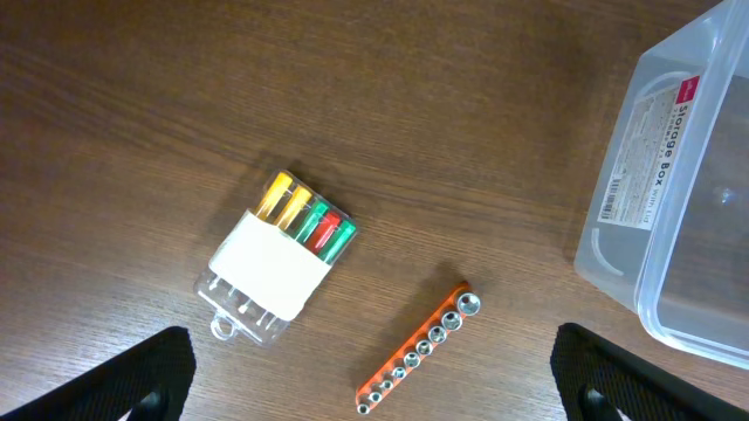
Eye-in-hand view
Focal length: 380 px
For the jaws to reach the orange socket rail, they need to travel 0.2 in to the right, 6.1 in down and 4.8 in forward.
To line up with the small white sticker at <638, 180>, the gripper must shift right.
Taken left-right from the claw, the container at <664, 240> is located 5.3 in to the right.
The camera is separated from the small white sticker at <638, 180> by 8.3 in.
The approach depth from the fingertips to the container at <664, 240> is about 3.2 in.
